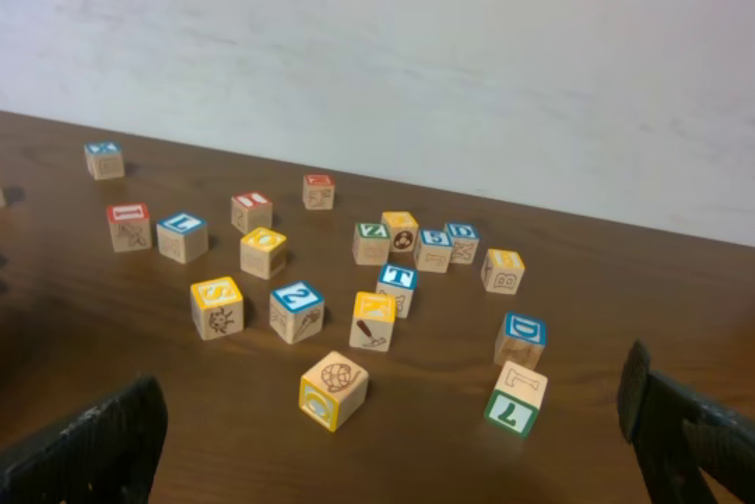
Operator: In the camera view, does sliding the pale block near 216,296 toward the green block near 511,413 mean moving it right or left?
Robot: right
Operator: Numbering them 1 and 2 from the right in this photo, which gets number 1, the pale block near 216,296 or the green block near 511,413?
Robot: the green block
